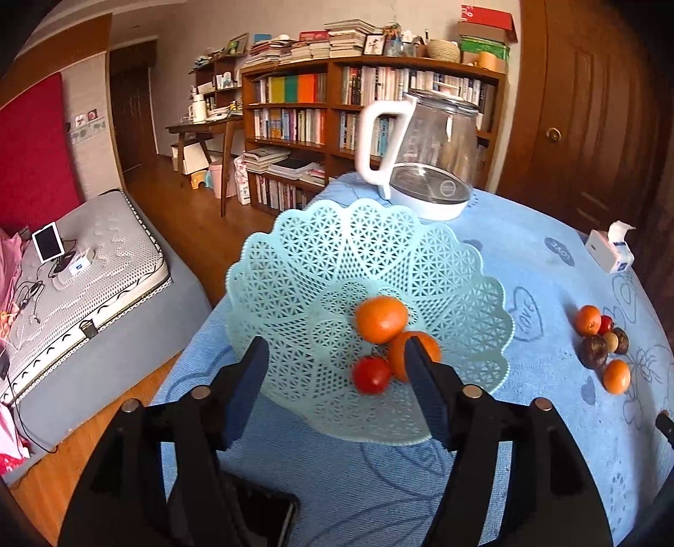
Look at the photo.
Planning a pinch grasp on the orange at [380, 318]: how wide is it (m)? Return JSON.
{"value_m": 0.039}
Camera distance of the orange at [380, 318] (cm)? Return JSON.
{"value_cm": 18.1}
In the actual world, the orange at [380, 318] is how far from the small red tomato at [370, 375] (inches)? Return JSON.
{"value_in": 1.6}
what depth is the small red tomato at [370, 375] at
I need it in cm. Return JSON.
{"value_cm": 16.4}
